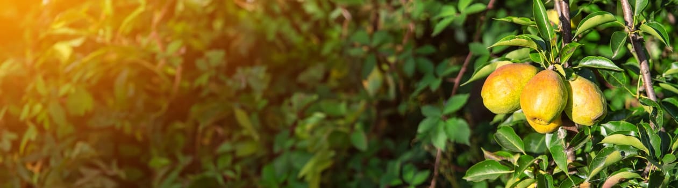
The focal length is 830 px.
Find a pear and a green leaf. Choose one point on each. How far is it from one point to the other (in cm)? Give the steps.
Pear: at (544, 101), depth: about 100.7 cm
Green leaf: at (521, 42), depth: about 108.4 cm
Gap across the image: about 7.7 cm
Depth gap = 108.4 - 100.7 = 7.7 cm
Straight-line distance = sqrt(gap across the image^2 + depth gap^2) = sqrt(7.7^2 + 7.7^2) = 10.9 cm
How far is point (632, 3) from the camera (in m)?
1.126
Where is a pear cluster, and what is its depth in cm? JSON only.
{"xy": [543, 96], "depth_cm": 100.5}
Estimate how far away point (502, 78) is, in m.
1.081
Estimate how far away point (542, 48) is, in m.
1.099
